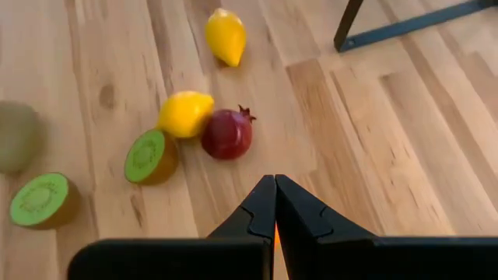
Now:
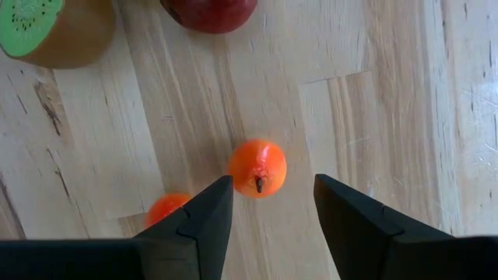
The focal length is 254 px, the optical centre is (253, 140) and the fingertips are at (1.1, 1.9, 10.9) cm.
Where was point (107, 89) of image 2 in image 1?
[170, 196]
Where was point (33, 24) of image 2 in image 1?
[144, 165]
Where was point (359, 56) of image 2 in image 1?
[314, 161]
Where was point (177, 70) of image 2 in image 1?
[211, 182]
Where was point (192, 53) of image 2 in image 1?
[219, 171]
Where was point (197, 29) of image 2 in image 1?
[220, 158]
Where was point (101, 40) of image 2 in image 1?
[172, 170]
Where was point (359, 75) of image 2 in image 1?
[316, 172]
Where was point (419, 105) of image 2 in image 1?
[358, 186]
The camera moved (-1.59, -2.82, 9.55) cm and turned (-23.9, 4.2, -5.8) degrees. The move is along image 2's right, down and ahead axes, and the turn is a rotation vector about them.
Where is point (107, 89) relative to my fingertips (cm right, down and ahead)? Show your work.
Match in image 1: (170, 196)
Lens distortion: small
Without the rotation = (170, 196) rotated by (23.9, -4.2, 5.8) degrees = (148, 79)
Parallax in x = 148 - 107 = 41 px
Pixels from centre = 148 - 253 = -105 px
Depth = (focal length · move right - pixels from centre · move ahead) / parallax = (254 · (-1.59) - (-105) · 9.55) / 41 = (-403.86 - (-1002.75)) / 41 = 598.89 / 41 = 14.6 cm
Right of the camera = (x - centre x) · depth / focal length = (107 - 253) · 14.6 / 254 = -8.4 cm
Down from the camera = (y - centre y) · depth / focal length = (89 - 140) · 14.6 / 254 = -2.9 cm
From the fingertips = (right, down, depth) - fingertips = (-8.4, -2.9, 14.6) - (1.1, 1.9, 10.9) = (-9.5, -4.8, 3.7) cm
Between the fingers? no
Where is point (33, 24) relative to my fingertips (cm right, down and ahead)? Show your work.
Match in image 1: (144, 165)
Lens distortion: small
Without the rotation = (144, 165) rotated by (23.9, -4.2, 5.8) degrees = (117, 41)
Parallax in x = 117 - 33 = 84 px
Pixels from centre = 117 - 253 = -136 px
Depth = (focal length · move right - pixels from centre · move ahead) / parallax = (254 · (-1.59) - (-136) · 9.55) / 84 = (-403.86 - (-1298.8)) / 84 = 894.94 / 84 = 10.7 cm
Right of the camera ≈ -9.5 cm
Down from the camera ≈ -4.9 cm
From the fingertips = (right, down, depth) - fingertips = (-9.5, -4.9, 10.7) - (1.1, 1.9, 10.9) = (-10.6, -6.8, -0.2) cm
Between the fingers? no
